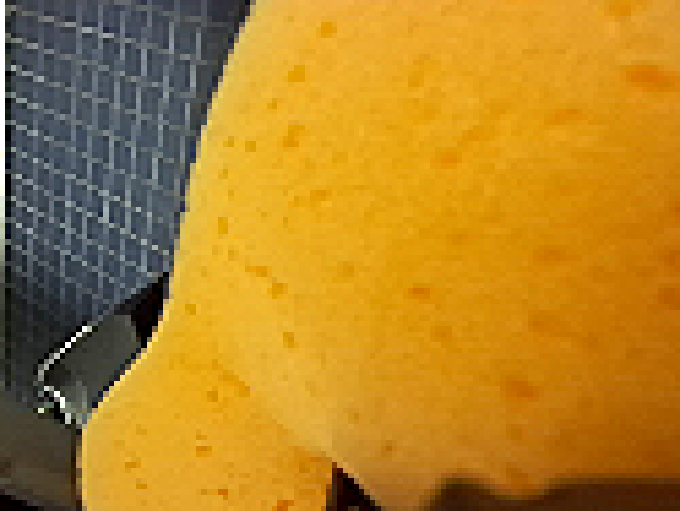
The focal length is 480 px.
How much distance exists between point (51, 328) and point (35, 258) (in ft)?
0.504

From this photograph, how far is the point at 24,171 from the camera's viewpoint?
2.912 ft

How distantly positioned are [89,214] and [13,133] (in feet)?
0.819

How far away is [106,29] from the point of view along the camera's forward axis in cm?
71.6

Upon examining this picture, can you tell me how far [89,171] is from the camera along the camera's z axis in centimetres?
80.0

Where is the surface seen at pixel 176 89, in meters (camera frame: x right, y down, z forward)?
(-0.239, -0.243, 0.683)

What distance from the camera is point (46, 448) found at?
220 mm

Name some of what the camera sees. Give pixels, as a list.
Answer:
- sponge (476, 236)

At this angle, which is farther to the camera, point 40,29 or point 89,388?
point 40,29

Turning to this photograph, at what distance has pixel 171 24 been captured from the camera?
66.3 cm

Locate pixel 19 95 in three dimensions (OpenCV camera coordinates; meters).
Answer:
(-0.597, -0.299, 0.844)

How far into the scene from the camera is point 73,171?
820 millimetres

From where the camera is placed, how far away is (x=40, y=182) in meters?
0.870

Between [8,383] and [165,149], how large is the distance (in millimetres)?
819

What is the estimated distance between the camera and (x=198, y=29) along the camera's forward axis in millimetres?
647

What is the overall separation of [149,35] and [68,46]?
7.43 inches

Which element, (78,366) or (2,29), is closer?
(78,366)
